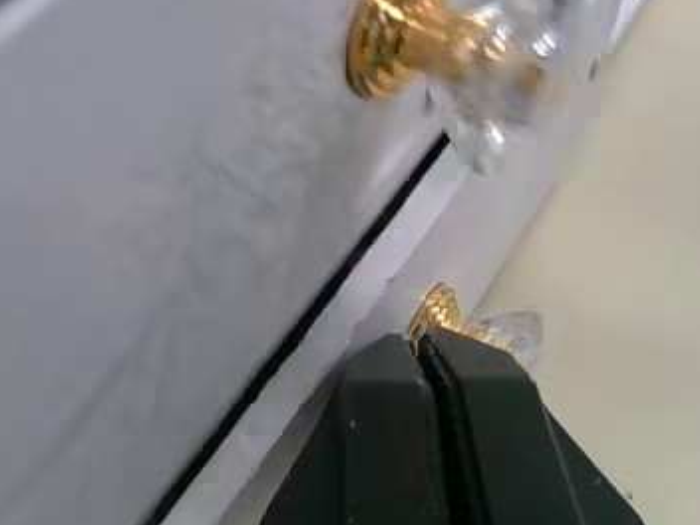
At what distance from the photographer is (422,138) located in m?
0.096

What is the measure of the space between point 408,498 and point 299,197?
0.030 metres

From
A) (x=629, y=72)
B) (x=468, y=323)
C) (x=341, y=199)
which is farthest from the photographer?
(x=629, y=72)

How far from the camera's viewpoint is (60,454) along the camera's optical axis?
0.198 ft

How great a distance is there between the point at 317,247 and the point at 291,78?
0.071ft

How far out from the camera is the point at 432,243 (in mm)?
102

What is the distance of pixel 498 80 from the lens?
0.072m

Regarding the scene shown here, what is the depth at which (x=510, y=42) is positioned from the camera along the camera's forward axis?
7.2cm

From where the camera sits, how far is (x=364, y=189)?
0.088 metres

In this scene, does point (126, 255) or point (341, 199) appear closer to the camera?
point (126, 255)

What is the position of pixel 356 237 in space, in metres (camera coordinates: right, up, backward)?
(0.001, 0.003, -0.092)

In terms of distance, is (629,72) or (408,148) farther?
(629,72)

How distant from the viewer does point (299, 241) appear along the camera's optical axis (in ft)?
0.259

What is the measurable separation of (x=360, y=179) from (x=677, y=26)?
143mm

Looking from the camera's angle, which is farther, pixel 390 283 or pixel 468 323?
pixel 468 323

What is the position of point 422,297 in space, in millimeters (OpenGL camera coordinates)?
(10, -5, -106)

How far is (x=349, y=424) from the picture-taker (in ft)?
0.243

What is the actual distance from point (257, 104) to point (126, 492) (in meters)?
0.036

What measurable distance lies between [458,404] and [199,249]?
0.096 feet

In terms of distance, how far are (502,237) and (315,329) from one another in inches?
2.38

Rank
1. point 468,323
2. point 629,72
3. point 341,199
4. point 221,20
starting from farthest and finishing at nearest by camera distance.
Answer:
point 629,72 > point 468,323 > point 341,199 > point 221,20

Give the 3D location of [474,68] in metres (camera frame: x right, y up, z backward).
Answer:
(0.011, 0.018, -0.072)

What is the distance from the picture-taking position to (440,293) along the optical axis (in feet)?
0.359
